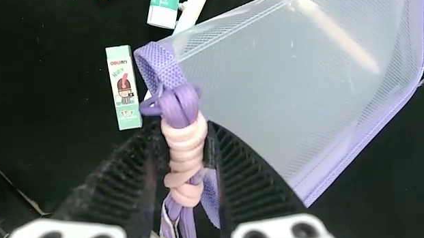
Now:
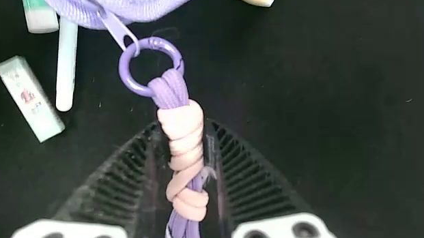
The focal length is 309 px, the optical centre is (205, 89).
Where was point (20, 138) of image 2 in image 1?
[100, 118]
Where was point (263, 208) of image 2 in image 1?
on the gripper
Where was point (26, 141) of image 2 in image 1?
[104, 123]
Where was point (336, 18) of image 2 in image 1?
out of view
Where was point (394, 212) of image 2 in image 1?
out of view
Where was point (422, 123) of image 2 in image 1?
out of view
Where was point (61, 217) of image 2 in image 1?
on the gripper
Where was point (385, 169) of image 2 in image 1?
out of view
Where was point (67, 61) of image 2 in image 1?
hidden
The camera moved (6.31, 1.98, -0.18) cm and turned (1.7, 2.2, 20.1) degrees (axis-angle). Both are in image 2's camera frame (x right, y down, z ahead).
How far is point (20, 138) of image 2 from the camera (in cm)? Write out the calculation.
Same point in image 1: (100, 118)
Lens distortion: small
With the camera's turn undone = (100, 118) rotated by (-1.7, -2.2, -20.1) degrees = (105, 165)
Disparity in x = 105 - 20 = 85 px
Pixels from centre = 105 - 205 = -100 px
Depth = (focal length * move right - pixels from centre * move ahead) / disparity = (309 * 6.31 - (-100) * (-0.18)) / 85 = (1949.79 - 18) / 85 = 1931.79 / 85 = 22.7 cm
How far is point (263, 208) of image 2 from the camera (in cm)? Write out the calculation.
Same point in image 1: it moves with the camera, so can't triangulate
Depth ~ 8.6 cm
